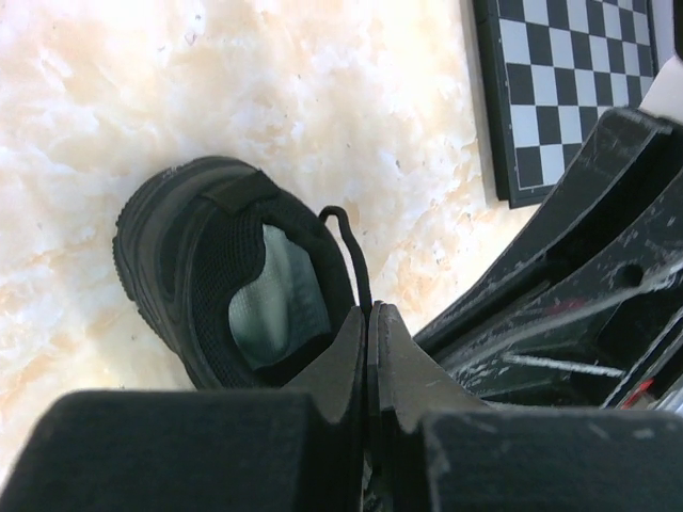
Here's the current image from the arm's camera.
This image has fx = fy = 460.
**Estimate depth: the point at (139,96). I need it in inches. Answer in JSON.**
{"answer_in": 9.9}

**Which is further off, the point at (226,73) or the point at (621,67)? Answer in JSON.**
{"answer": "point at (621,67)"}

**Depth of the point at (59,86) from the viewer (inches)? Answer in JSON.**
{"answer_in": 9.1}

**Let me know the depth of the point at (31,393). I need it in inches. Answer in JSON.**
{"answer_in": 8.9}

